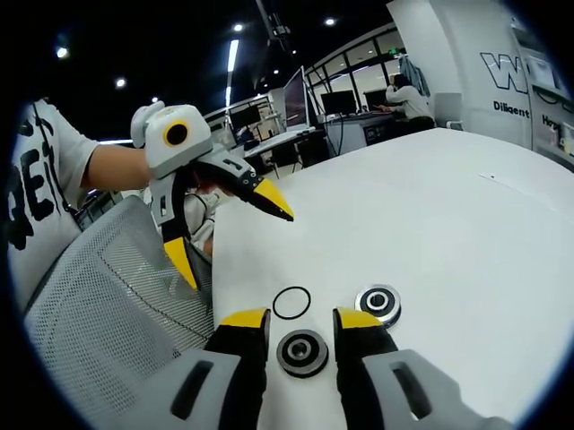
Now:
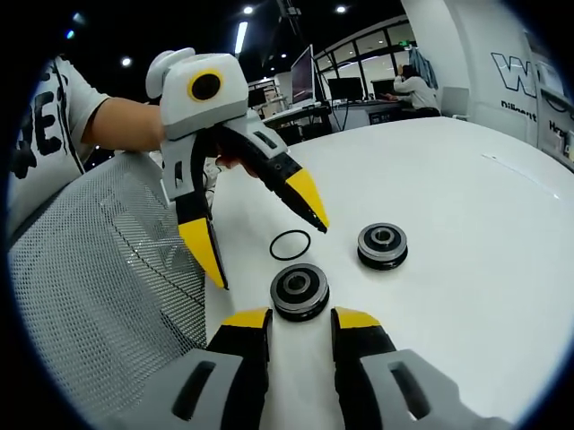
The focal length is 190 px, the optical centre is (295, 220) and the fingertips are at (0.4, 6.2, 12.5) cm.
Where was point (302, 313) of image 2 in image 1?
[306, 373]
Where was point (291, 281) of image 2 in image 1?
[295, 348]
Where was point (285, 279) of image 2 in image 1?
[289, 346]
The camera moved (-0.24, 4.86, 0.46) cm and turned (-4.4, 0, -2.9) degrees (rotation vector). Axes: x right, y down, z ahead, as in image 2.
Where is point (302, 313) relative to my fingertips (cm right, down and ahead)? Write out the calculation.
In image 1: (306, 373)
Lens distortion: too large to triangulate
Depth by eye ~ 11.6 cm
Right of the camera ~ 0.5 cm
Down from the camera ~ 6.2 cm
From the fingertips = (right, down, depth) - fingertips = (0.5, 6.2, 11.6) - (0.4, 6.2, 12.5) = (0.1, 0.0, -0.9) cm
Between the fingers? yes
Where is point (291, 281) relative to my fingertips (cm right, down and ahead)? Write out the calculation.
In image 1: (295, 348)
Lens distortion: too large to triangulate
Depth by eye ~ 13.3 cm
Right of the camera ~ -0.2 cm
Down from the camera ~ 4.5 cm
From the fingertips = (right, down, depth) - fingertips = (-0.2, 4.5, 13.3) - (0.4, 6.2, 12.5) = (-0.6, -1.7, 0.8) cm
Between the fingers? maybe
